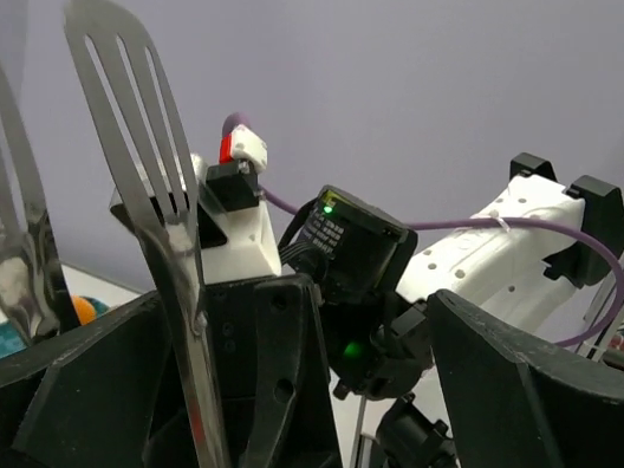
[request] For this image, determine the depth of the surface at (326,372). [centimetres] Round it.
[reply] Looks like 19 centimetres.
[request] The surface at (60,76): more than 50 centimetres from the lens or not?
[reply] Yes.
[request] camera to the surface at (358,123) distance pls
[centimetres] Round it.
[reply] About 70 centimetres from the camera.
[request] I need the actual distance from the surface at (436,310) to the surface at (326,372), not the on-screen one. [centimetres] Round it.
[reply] About 7 centimetres apart.
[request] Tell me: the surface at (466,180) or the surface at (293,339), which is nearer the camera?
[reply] The surface at (293,339) is nearer the lens.
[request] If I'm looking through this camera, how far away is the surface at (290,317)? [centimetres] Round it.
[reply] 18 centimetres from the camera.
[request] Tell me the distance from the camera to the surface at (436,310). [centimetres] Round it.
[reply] The surface at (436,310) sits about 14 centimetres away.
